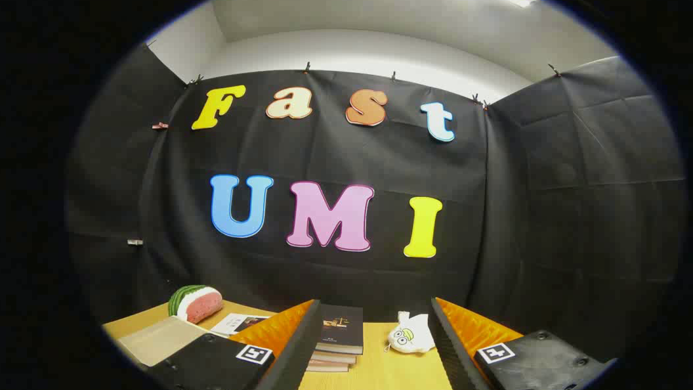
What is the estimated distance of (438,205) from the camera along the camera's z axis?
0.960 metres

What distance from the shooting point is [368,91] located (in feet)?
3.394

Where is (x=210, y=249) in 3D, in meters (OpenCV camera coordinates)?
(-0.646, 0.265, 0.825)

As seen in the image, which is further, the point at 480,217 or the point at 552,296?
the point at 480,217

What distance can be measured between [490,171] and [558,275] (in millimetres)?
752

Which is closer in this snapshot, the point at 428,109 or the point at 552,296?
the point at 552,296

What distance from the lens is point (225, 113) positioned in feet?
3.109

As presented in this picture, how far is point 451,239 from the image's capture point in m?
0.937

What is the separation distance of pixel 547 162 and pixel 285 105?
4.311 feet

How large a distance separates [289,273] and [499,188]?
115.7cm

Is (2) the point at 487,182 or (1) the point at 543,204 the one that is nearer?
(1) the point at 543,204

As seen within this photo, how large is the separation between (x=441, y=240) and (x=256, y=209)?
0.866 m

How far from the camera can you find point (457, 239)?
0.942 m

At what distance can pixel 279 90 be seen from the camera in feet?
3.274

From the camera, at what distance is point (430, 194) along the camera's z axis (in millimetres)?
966

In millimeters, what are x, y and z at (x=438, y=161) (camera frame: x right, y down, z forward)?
(453, -204, 1005)

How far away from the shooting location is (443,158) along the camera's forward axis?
3.316ft

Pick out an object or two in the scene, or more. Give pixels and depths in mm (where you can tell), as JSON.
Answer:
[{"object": "counter", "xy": [386, 379]}, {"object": "booklet", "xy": [237, 324], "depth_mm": 504}, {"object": "watermelon slice", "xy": [195, 303]}, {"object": "soft toy", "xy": [411, 332], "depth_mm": 484}]
